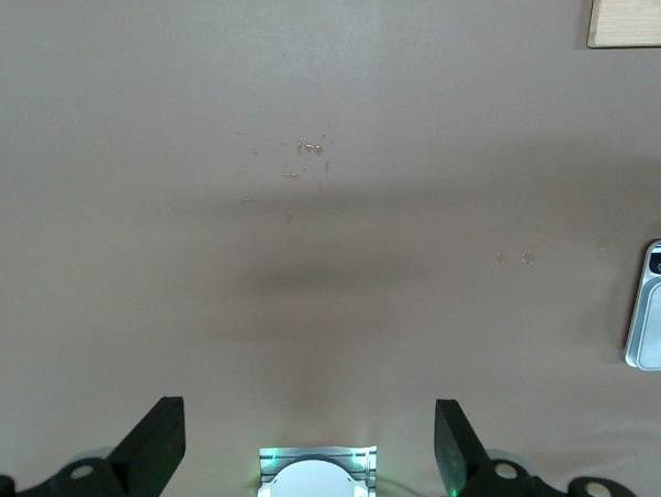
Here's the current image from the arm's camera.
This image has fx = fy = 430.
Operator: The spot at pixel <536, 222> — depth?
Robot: 577 mm.
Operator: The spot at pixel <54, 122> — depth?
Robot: 530 mm.
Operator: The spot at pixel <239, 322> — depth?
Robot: 624 mm.
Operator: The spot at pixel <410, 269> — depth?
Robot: 599 mm.
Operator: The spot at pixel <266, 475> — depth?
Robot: 722 mm.
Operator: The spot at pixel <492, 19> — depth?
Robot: 494 mm.
